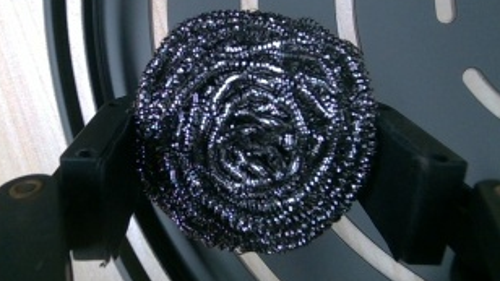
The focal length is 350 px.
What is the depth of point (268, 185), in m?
0.064
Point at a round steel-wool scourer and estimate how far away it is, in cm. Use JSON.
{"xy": [255, 106], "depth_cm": 6.4}
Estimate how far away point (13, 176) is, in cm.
16.8
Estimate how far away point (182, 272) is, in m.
0.158
